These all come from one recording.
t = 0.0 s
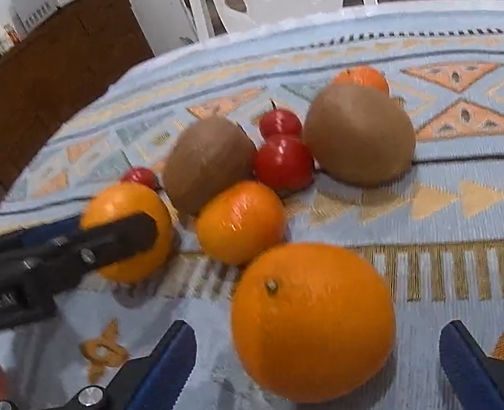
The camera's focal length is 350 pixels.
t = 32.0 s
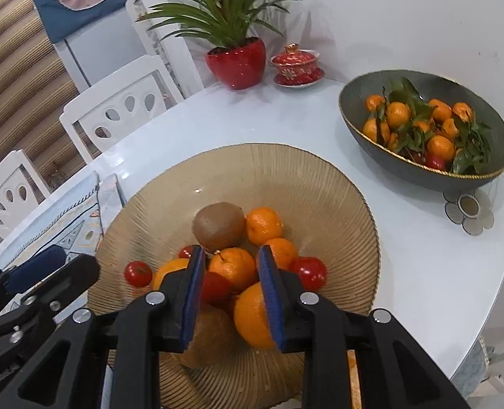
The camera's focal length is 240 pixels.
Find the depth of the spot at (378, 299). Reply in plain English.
It's 19.5 centimeters away.
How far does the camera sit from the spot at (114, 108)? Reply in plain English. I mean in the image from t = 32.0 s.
I'd estimate 60.4 centimeters.
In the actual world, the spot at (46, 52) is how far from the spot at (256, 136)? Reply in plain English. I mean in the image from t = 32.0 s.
Somewhere around 174.8 centimeters.
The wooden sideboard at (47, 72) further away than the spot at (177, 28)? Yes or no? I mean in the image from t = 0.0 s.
No.
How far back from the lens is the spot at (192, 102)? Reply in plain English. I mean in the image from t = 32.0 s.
Around 60.1 centimeters.
